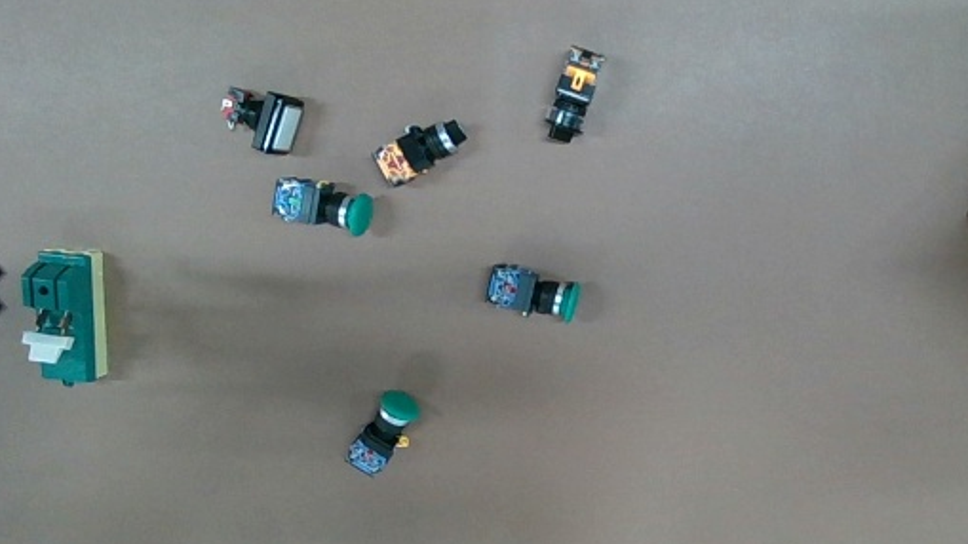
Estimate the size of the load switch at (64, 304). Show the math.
Real size ≈ 12.3 cm
Endpoints: (64, 252), (64, 383)
Size in the image = 383 - 252 = 131 px
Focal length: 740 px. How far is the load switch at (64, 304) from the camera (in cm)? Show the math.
Distance from the camera = focal length · real size / size in the image = 740 · 12.3 / 131 = 69.5 cm
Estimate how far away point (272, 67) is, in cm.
63.7
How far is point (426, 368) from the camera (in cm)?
69.2
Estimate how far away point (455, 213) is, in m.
0.660
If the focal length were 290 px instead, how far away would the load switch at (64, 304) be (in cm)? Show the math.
Distance from the camera = focal length · real size / size in the image = 290 · 12.3 / 131 = 27.2 cm
